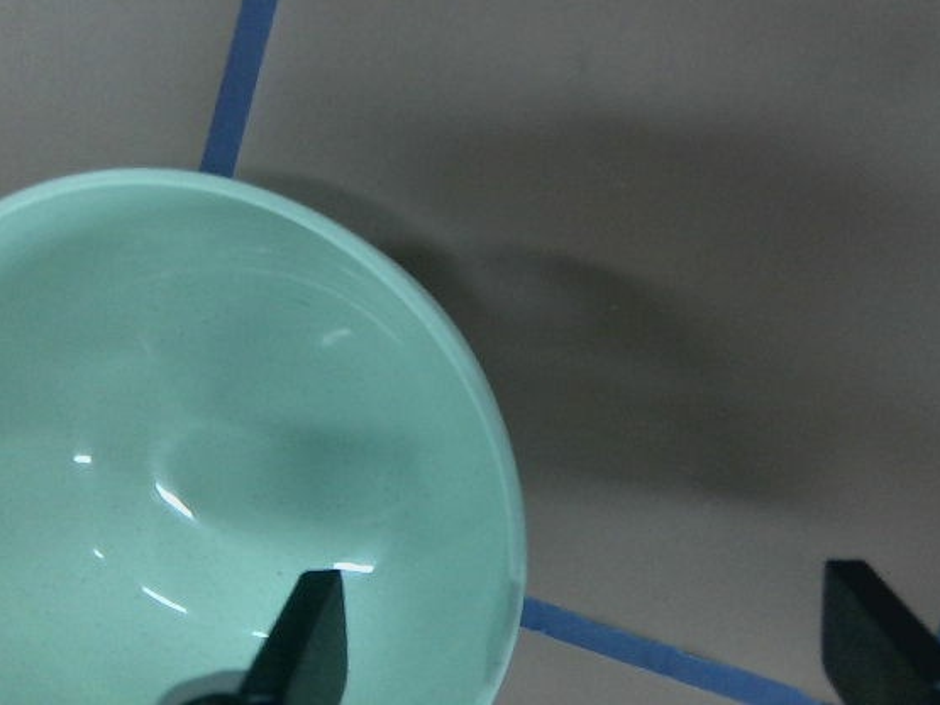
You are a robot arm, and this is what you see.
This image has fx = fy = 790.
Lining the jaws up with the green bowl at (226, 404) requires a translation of 0.092 metres left and 0.023 metres up.
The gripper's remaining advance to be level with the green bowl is 0.056 metres.
